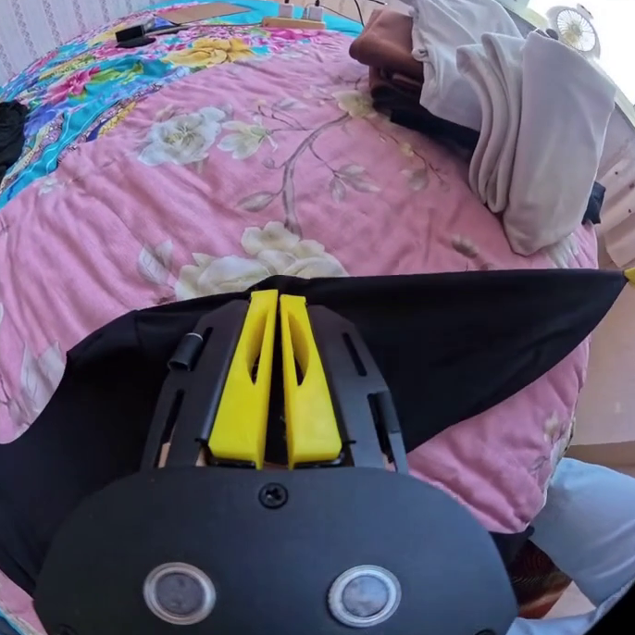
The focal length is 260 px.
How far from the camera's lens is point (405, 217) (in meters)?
0.372

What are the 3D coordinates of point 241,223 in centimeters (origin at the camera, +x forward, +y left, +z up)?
(31.4, 9.8, 12.2)

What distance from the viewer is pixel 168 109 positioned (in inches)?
13.58

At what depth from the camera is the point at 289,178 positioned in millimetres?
343

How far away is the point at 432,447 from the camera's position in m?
0.286

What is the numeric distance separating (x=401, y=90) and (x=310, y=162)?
0.280m

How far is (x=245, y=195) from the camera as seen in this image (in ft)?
1.061

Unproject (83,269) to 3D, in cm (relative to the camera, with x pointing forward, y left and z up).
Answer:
(24.5, 30.0, 5.5)

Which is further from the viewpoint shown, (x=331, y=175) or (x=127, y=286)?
(x=331, y=175)

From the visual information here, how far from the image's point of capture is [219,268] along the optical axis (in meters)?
0.295

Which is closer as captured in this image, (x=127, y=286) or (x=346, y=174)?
(x=127, y=286)

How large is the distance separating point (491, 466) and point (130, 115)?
35.16 inches

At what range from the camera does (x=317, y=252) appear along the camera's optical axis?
326mm

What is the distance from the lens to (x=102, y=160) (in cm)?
29.0

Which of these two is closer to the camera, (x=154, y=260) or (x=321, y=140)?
(x=154, y=260)

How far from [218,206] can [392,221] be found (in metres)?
0.250

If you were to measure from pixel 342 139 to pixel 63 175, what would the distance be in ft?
1.740

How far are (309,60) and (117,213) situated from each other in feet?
2.164

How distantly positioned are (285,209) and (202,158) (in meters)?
0.159

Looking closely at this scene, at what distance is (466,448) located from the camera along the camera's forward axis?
0.291 meters

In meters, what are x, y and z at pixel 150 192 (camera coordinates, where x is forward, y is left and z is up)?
(0.290, 0.234, 0.175)
